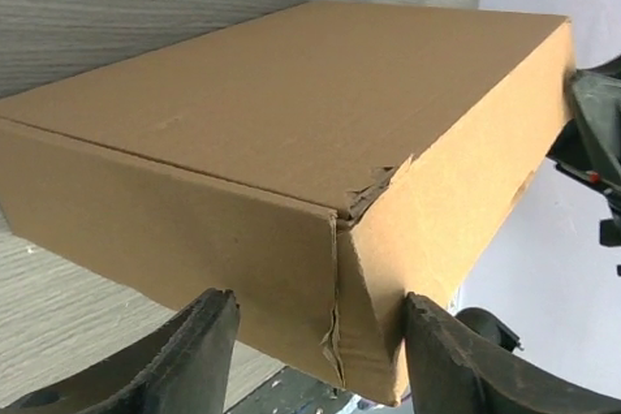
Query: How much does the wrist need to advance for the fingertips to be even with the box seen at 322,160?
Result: Something like 0.025 m.
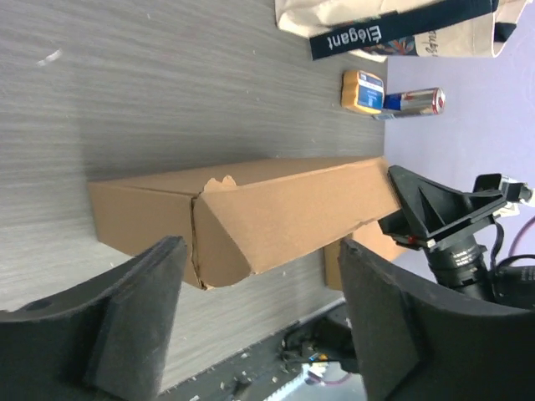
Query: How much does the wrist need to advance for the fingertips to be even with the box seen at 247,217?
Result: Something like 0.039 m.
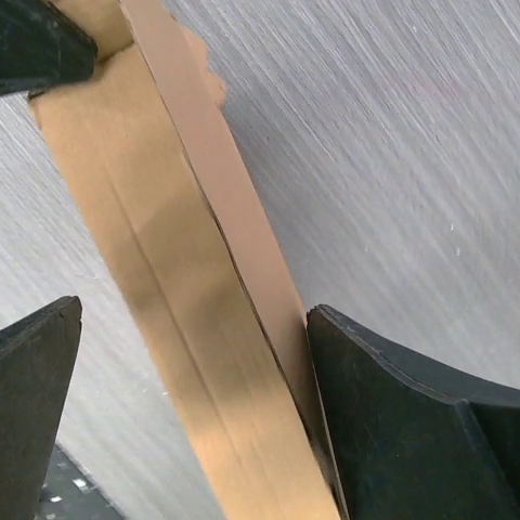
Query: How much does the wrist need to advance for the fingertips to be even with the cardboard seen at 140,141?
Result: Something like 0.045 m.
